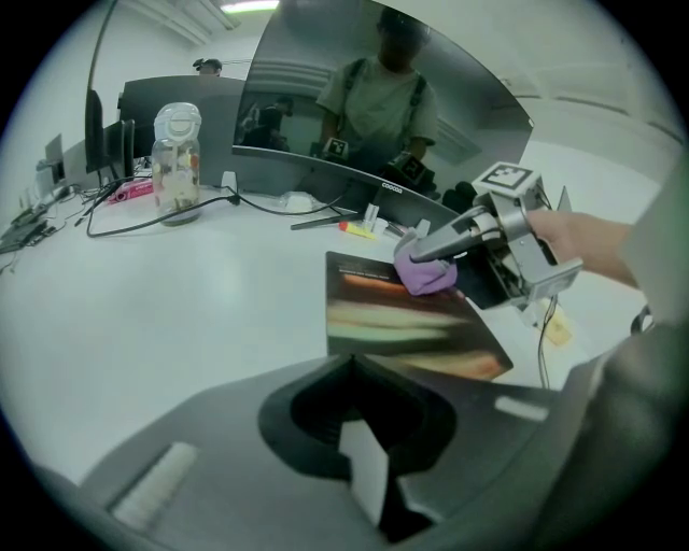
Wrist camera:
**Could you estimate how far the spot at 359,291 is from the camera? (Unit: centimetres) Round it. Number only.**
18

**Of the spot at 223,319 and the spot at 255,297, which has the smaller depth?**
spot at 223,319

**Is the spot at 402,179 further away from the camera than the spot at 284,299? Reply YES or NO.**
YES

**how far away is the spot at 296,319 from the camera in this shot
(Unit: centimetres) Round it. Number only.**
13

**The spot at 325,149 is how far from the camera? (Unit: centimetres) Round it. Number only.**
24

**What's the as-the-crow-flies distance from the spot at 402,179 to the spot at 284,299? (Unit: centimetres) Round it. Number only.**
30

**So how far is the spot at 296,319 from the spot at 359,291? (Unit: centimetres) Round it. Number only.**
8

